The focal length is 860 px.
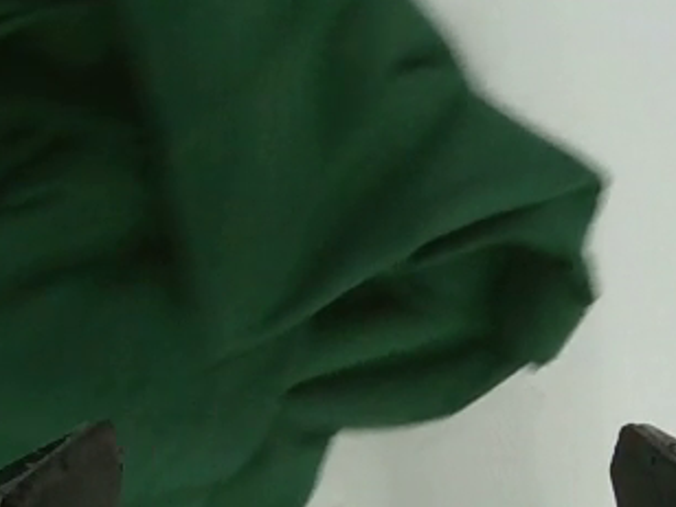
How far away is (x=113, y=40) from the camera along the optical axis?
23.4 centimetres

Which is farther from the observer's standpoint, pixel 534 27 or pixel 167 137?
pixel 534 27

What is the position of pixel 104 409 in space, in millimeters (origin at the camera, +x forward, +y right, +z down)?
(238, -65, 43)

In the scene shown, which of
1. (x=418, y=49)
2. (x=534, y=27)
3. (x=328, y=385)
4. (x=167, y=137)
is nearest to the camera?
(x=167, y=137)

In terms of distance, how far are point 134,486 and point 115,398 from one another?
0.03 m

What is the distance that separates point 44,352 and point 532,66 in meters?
0.21

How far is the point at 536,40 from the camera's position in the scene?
0.34 meters

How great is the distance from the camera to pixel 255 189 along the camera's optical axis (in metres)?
0.23

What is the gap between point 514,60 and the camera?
13.36 inches

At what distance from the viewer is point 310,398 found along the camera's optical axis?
0.946ft

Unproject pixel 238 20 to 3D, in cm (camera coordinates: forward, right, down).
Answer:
(22.0, -2.4, -5.7)

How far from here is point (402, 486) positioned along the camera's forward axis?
0.35 meters

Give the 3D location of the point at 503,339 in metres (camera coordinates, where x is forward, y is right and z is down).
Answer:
(0.289, 0.056, 0.029)

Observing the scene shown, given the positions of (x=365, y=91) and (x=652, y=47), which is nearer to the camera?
(x=365, y=91)

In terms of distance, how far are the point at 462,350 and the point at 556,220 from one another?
5.5cm

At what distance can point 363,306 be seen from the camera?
27.8cm

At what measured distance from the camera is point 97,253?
24.2cm

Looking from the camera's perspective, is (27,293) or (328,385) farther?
(328,385)

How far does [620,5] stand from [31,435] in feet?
0.91

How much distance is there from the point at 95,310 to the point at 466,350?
0.408 feet

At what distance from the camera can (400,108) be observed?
0.25 meters

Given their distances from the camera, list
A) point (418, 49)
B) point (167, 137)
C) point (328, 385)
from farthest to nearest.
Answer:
point (328, 385) > point (418, 49) > point (167, 137)

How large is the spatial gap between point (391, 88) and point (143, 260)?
8.6 centimetres
